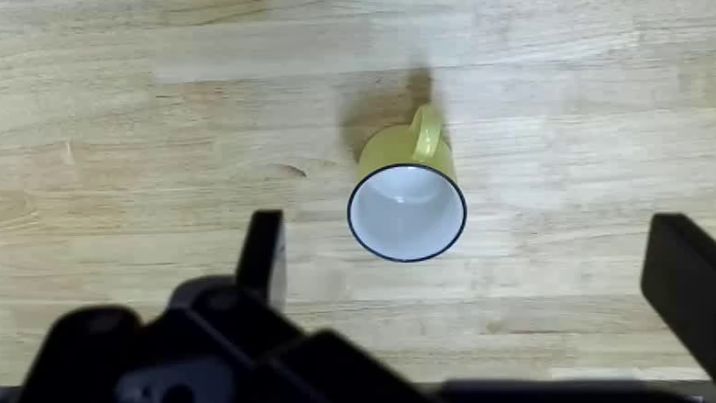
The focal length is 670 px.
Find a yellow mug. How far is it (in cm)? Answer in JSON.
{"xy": [406, 203], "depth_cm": 62.7}
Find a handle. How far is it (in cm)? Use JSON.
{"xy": [426, 120], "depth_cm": 53.3}
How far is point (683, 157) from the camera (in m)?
0.599
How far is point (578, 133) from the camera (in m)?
0.594
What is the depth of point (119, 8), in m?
0.572
